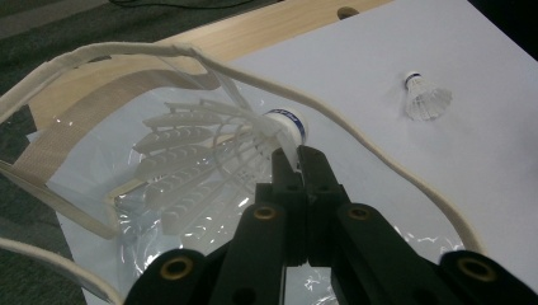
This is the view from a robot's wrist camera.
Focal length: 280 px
[request] Determine whether the white shuttlecock at [428, 98] is narrower than 13 cm. (Y/N)
[reply] Y
